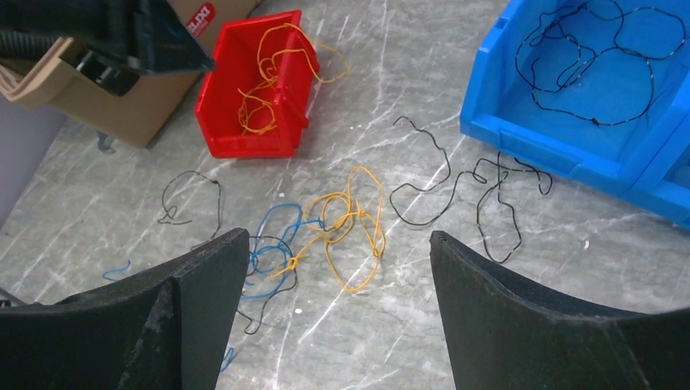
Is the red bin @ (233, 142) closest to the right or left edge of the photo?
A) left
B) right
A)
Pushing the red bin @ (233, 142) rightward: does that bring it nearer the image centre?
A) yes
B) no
A)
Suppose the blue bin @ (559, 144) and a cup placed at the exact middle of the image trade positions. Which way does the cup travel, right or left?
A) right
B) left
A)
